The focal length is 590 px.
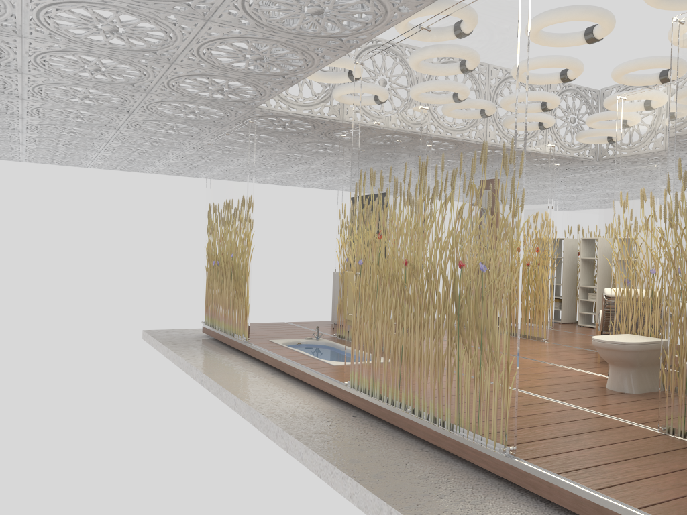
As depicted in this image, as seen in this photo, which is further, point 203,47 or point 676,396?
point 203,47

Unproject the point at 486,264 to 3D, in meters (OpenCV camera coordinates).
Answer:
(0.80, 0.04, 3.33)

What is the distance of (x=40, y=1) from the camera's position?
13.9ft

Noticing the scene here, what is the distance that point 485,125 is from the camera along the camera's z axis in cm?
337

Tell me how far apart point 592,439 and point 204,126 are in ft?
21.6

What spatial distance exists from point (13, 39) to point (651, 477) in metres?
5.64

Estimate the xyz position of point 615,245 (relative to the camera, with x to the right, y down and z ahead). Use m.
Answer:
(2.50, -0.11, 5.46)

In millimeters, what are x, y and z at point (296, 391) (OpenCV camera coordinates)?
(-412, 1184, 5263)

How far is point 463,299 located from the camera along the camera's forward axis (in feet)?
11.5

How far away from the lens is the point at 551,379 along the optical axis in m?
5.31

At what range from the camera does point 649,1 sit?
440cm

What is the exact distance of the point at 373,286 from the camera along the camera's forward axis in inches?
173

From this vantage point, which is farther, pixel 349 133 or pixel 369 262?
pixel 349 133

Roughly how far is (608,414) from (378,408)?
161 centimetres

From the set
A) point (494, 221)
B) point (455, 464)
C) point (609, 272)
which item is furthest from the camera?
point (609, 272)

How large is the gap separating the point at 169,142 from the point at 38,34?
4785 mm

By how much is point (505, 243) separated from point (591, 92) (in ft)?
26.5

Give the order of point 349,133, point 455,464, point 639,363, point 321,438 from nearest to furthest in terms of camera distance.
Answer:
point 455,464, point 321,438, point 639,363, point 349,133

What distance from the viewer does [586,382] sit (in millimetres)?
5239

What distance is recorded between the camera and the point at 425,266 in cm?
383

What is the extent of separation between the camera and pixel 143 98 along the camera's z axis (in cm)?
693

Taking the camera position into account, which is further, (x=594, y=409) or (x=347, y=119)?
(x=347, y=119)

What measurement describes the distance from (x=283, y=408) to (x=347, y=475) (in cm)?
145
